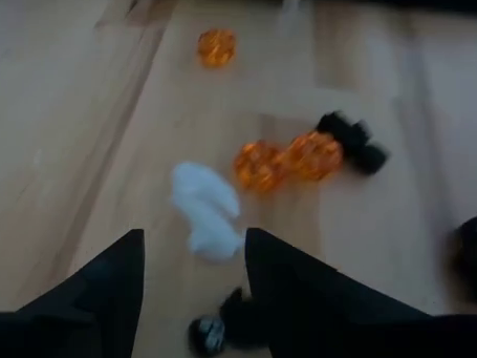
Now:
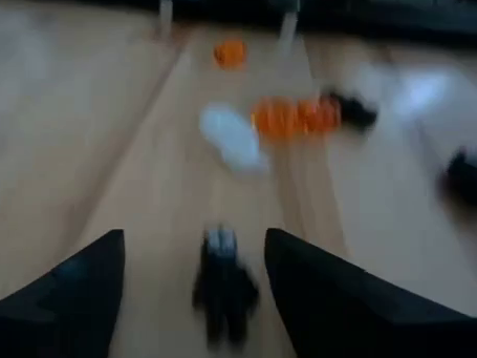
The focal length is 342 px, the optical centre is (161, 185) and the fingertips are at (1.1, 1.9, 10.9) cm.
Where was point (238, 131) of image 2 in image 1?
[217, 197]
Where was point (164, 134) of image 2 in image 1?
[132, 191]
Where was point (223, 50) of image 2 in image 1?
[208, 44]
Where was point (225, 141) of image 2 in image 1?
[200, 214]
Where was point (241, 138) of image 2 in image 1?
[218, 209]
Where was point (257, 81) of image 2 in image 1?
[247, 89]
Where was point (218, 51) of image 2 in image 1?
[203, 43]
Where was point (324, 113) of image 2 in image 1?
[320, 161]
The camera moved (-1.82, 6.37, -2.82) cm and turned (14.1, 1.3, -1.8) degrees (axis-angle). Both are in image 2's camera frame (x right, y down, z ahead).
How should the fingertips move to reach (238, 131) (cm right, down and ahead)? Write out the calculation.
In image 1: (217, 197)
Lens distortion: small
Corrected for the turn = (217, 197) rotated by (-14.1, -1.3, 1.8) degrees = (209, 285)
Parallax in y = 285 - 131 = 154 px
Pixels from centre = 285 - 185 = 100 px
Depth = (focal length × move down - pixels from centre × move ahead) / parallax = (342 × 6.37 - 100 × (-2.82)) / 154 = (2178.54 - (-282)) / 154 = 2460.54 / 154 = 16.0 cm
Right of the camera = (x - centre x) × depth / focal length = (238 - 161) × 16.0 / 342 = 3.6 cm
Down from the camera = (y - centre y) × depth / focal length = (131 - 185) × 16.0 / 342 = -2.5 cm
From the fingertips = (right, down, depth) - fingertips = (3.6, -2.5, 16.0) - (1.1, 1.9, 10.9) = (2.5, -4.4, 5.1) cm
Between the fingers? no
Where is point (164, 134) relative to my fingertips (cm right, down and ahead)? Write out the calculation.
In image 1: (132, 191)
Lens distortion: small
Corrected for the turn = (132, 191) rotated by (-14.1, -1.3, 1.8) degrees = (121, 276)
Parallax in y = 276 - 134 = 142 px
Pixels from centre = 276 - 185 = 91 px
Depth = (focal length × move down - pixels from centre × move ahead) / parallax = (342 × 6.37 - 91 × (-2.82)) / 142 = (2178.54 - (-256.62)) / 142 = 2435.16 / 142 = 17.1 cm
Right of the camera = (x - centre x) × depth / focal length = (164 - 161) × 17.1 / 342 = 0.2 cm
Down from the camera = (y - centre y) × depth / focal length = (134 - 185) × 17.1 / 342 = -2.6 cm
From the fingertips = (right, down, depth) - fingertips = (0.2, -2.6, 17.1) - (1.1, 1.9, 10.9) = (-0.9, -4.5, 6.2) cm
Between the fingers? no
